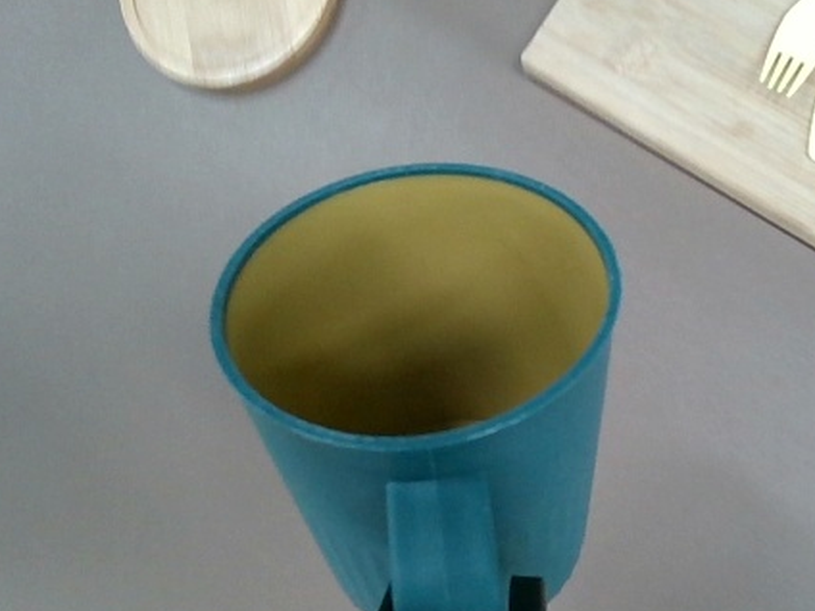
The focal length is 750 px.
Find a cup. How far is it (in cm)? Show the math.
Pixel: (414, 321)
Edges: (347, 180), (565, 580)
Size in the image = √((565 - 347)² + (580 - 180)²) = 456 px
True size ≈ 11.1 cm
Distance from the camera = focal length · true size / size in the image = 750 · 11.1 / 456 = 18.3 cm
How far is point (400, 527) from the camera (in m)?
0.125
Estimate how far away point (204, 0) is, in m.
0.435
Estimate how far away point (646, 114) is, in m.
0.386
